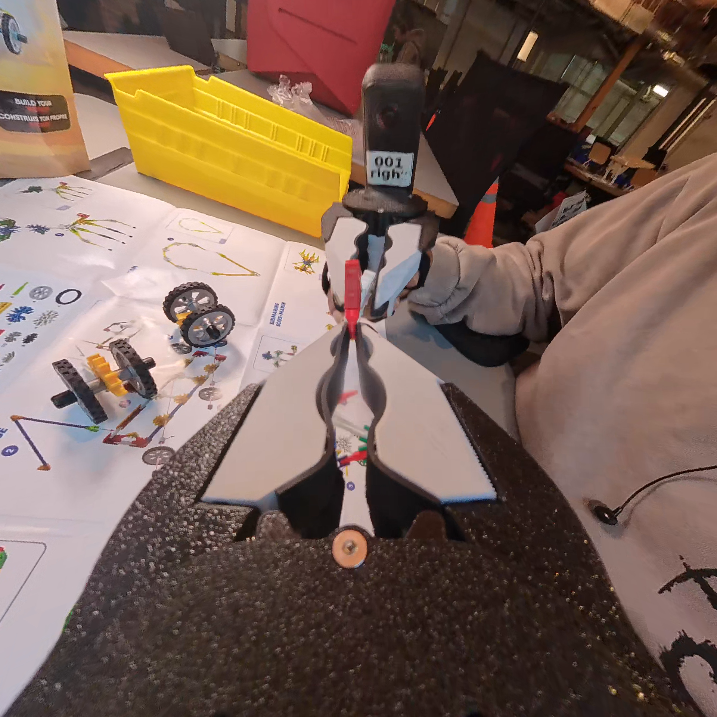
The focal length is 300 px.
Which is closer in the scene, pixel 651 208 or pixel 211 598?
pixel 211 598

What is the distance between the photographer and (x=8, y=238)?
0.274 metres

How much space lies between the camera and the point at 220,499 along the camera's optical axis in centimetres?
6.4

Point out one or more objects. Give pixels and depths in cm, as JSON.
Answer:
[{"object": "tabletop", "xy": [158, 193], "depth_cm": 40.7}, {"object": "red rod", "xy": [352, 291], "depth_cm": 14.2}]

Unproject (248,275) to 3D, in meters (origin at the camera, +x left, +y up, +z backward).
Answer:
(0.131, 0.099, -0.358)

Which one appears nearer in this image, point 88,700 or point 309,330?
point 88,700

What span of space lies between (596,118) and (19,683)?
7.502m

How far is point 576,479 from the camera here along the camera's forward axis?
0.262 metres

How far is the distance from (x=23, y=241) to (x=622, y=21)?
7.271 m

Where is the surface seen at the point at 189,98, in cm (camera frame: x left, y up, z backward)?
(27.8, 42.7, -49.3)

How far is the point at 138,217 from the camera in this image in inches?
14.00

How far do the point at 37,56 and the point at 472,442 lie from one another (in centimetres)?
51.7

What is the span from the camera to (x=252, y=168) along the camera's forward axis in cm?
39.8

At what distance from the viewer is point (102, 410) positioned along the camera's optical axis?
0.198 metres

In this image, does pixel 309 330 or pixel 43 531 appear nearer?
pixel 43 531

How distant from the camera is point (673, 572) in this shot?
194 mm

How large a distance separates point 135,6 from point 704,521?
12.715 ft

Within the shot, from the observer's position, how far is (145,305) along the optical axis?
279mm
